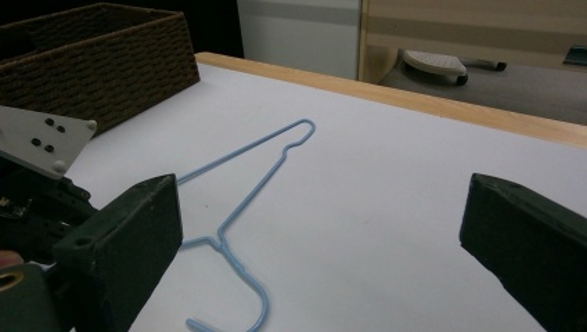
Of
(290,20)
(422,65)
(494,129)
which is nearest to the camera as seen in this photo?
(494,129)

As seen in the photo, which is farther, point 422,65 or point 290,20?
point 422,65

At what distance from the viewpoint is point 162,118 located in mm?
468

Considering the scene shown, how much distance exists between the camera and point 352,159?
35.5 centimetres

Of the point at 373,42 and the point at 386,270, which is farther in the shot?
the point at 373,42

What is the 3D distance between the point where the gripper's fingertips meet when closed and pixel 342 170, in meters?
0.235

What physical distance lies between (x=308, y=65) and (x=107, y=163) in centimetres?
139.7

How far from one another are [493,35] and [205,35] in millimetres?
1162

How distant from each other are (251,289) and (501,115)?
1.378ft

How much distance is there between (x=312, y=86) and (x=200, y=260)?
0.380m

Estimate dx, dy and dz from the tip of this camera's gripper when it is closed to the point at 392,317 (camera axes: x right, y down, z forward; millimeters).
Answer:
(63, 103, 103)

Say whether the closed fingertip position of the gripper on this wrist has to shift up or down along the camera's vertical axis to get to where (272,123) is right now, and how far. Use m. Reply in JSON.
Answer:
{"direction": "up", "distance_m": 0.066}

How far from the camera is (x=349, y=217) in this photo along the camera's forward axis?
0.289m

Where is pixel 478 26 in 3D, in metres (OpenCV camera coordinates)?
(0.721, -0.540, 1.162)

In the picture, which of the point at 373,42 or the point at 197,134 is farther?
the point at 373,42

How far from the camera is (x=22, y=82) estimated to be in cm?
35.3

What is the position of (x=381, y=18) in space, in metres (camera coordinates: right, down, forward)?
(0.398, -0.663, 1.348)

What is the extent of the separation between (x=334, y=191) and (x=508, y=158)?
0.202 metres

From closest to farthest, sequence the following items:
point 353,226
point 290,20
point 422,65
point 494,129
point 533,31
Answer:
1. point 353,226
2. point 494,129
3. point 533,31
4. point 290,20
5. point 422,65

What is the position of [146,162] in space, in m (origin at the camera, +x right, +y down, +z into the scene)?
(-0.187, -0.004, 0.382)

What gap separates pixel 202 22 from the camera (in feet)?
4.155

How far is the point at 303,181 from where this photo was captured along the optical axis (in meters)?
0.333

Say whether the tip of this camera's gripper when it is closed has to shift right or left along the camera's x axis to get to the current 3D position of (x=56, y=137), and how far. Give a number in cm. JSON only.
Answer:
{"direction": "left", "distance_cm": 15.5}

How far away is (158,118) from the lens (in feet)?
1.539

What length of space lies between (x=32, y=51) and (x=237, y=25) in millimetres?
1019

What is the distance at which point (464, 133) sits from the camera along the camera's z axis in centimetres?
37.6

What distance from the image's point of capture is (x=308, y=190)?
0.322 metres
